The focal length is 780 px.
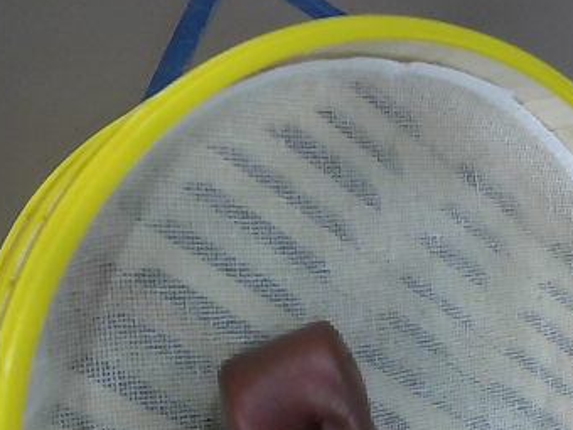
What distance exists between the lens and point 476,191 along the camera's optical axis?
254 millimetres

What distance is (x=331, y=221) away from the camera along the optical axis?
241mm

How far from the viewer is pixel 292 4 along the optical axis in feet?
1.068

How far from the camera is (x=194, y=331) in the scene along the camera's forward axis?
0.731ft

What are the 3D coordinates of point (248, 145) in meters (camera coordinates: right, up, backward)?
(-0.010, 0.019, -0.221)

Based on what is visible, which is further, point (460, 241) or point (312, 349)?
point (460, 241)

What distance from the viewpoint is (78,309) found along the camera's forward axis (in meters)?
0.200

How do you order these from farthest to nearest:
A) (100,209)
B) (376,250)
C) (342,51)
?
1. (376,250)
2. (342,51)
3. (100,209)

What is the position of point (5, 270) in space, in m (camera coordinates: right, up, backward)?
(-0.078, -0.016, -0.232)

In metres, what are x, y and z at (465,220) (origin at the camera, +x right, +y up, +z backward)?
(0.060, -0.002, -0.256)

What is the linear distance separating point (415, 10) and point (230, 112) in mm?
165

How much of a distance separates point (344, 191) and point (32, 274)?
0.325 ft

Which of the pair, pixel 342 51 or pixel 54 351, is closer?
pixel 54 351

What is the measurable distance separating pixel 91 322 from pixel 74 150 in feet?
0.342

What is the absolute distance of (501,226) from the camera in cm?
25.9

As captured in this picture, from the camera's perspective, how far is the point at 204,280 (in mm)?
223

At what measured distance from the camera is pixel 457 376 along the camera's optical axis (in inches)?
10.18

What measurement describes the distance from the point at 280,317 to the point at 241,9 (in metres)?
0.139

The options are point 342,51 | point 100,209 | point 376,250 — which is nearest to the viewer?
point 100,209

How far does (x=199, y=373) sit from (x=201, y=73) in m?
0.085

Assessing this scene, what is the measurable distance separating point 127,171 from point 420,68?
9.7 cm

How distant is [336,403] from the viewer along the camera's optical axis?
221mm

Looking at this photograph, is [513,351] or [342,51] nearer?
[342,51]
